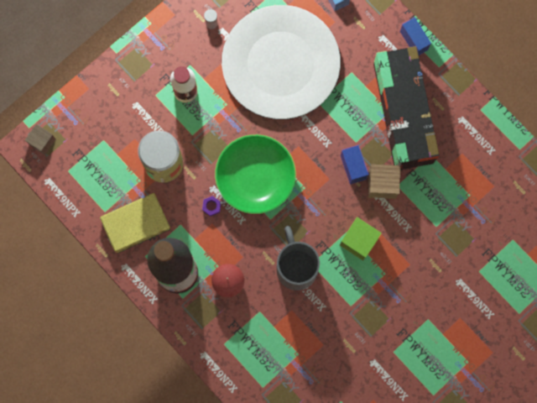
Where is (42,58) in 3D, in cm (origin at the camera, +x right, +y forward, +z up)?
(-59.4, 292.7, 37.6)

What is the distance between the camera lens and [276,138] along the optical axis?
2108mm

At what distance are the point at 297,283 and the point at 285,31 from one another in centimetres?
50.6

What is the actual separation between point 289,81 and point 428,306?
0.498m

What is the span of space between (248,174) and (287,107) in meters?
0.147

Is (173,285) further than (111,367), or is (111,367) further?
(111,367)

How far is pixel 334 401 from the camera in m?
2.019

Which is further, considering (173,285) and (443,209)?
(443,209)

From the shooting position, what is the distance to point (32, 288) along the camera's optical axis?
292.7cm

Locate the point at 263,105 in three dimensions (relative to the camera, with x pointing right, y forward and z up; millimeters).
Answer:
(-10, 2106, 182)

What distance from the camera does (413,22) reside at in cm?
210.7

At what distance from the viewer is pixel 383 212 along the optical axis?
2.083 m

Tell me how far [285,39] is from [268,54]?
0.044 meters

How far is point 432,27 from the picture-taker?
10.049 ft

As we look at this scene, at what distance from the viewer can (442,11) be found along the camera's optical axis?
10.078ft

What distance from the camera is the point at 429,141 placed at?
2.035 meters

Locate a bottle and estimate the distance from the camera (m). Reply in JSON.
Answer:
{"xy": [184, 84], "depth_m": 2.033}

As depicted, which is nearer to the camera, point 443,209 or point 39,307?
point 443,209
